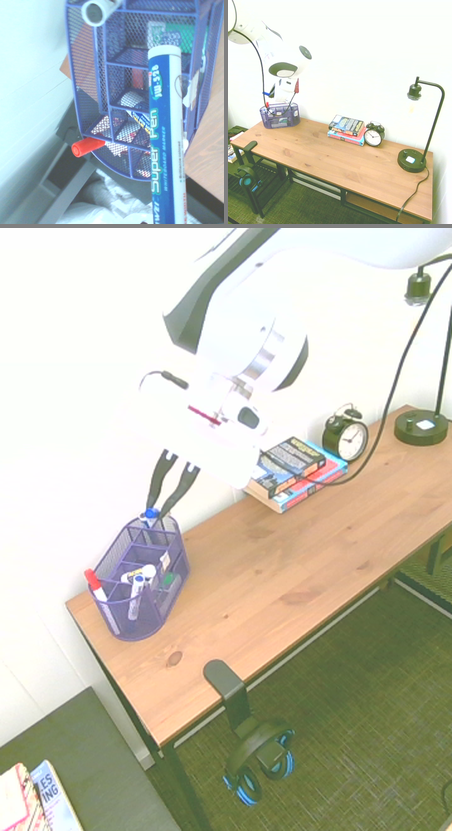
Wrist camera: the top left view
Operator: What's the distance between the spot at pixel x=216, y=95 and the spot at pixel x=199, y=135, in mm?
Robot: It's about 61 mm.
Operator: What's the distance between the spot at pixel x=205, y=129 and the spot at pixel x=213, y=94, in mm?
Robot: It's about 49 mm.
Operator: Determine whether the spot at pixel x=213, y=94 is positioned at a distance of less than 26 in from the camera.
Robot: yes
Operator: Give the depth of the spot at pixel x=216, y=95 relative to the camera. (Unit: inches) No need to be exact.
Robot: Its depth is about 13 in.
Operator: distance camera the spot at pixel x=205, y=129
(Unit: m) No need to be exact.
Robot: Approximately 0.36 m.
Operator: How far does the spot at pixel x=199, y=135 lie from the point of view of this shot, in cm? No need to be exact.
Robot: Around 37 cm.
